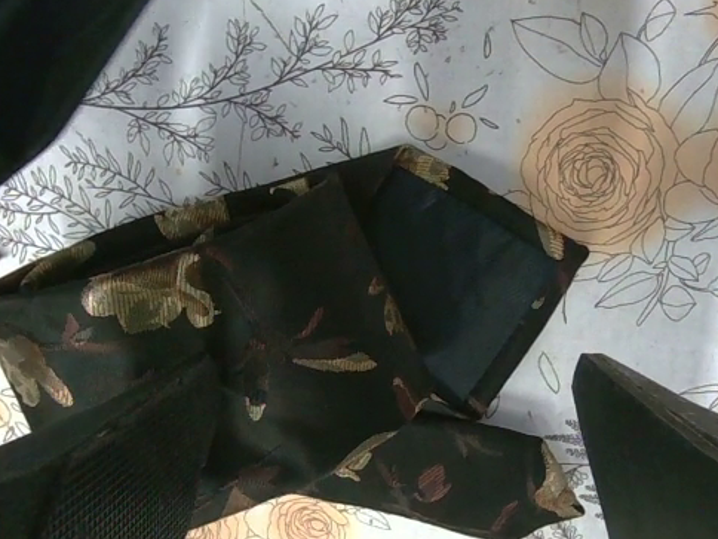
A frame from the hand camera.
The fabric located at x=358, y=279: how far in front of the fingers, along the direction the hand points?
0.018m.
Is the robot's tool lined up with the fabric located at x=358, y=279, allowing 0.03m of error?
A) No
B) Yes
B
